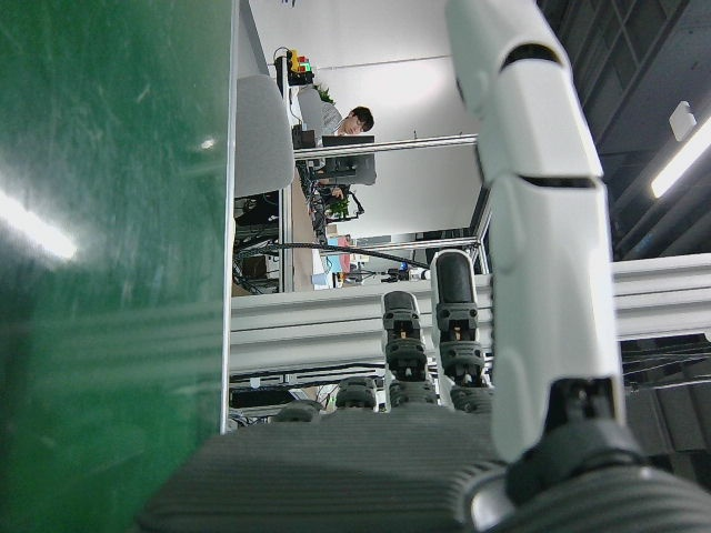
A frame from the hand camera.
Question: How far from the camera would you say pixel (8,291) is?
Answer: It's about 12.1 cm away.

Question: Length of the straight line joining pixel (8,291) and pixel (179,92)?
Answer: It comes to 17.2 cm.

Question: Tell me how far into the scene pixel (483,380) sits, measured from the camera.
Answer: Around 20.7 cm.

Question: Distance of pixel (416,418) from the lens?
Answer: Maybe 9.7 cm.

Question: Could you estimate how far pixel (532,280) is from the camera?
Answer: The camera is 7.0 cm from pixel (532,280).

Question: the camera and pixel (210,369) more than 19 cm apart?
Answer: yes

